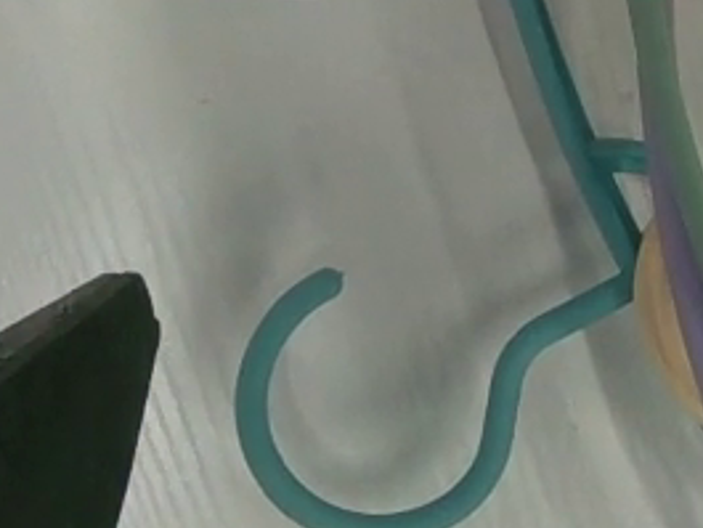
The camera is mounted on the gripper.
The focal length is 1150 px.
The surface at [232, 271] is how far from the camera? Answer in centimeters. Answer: 25.5 centimeters
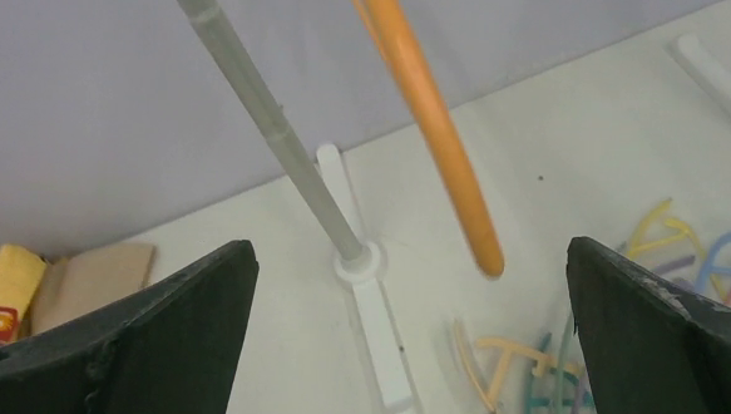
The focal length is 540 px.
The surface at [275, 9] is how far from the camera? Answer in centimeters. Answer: 56.5 centimeters
